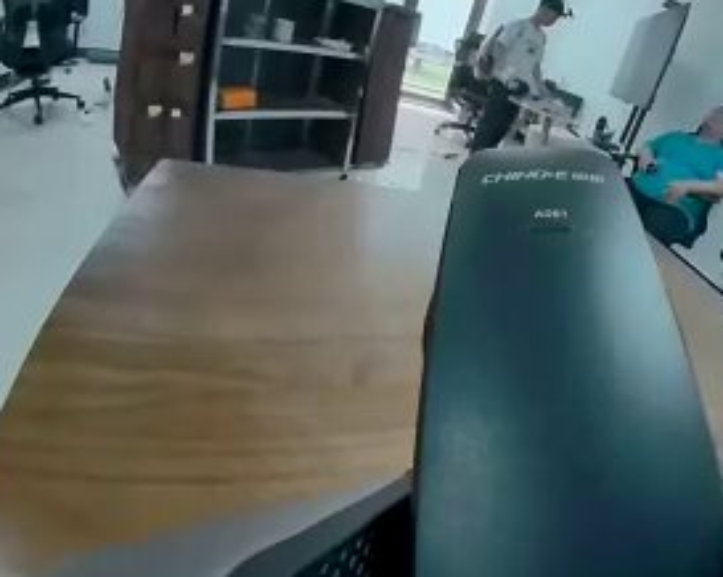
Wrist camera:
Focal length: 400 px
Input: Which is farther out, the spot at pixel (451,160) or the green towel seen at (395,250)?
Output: not in this picture
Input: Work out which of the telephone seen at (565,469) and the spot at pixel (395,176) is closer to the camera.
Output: telephone seen at (565,469)
